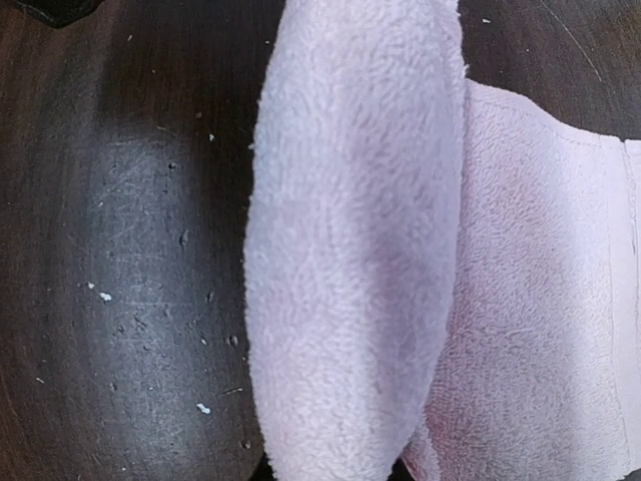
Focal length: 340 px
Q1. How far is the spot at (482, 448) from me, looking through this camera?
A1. About 0.091 metres from the camera.

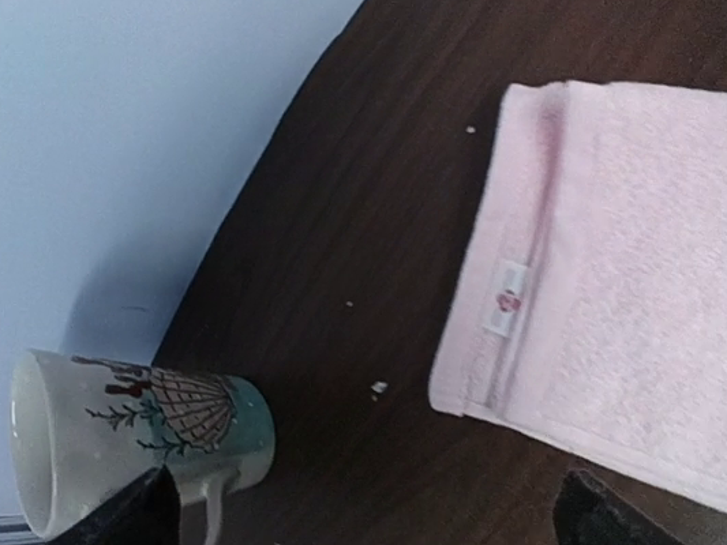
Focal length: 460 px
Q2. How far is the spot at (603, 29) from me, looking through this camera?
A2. About 0.184 metres from the camera.

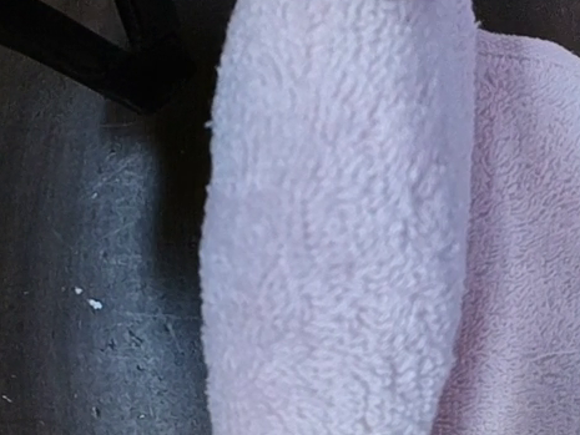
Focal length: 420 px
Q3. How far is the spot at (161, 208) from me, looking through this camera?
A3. About 0.114 metres from the camera.

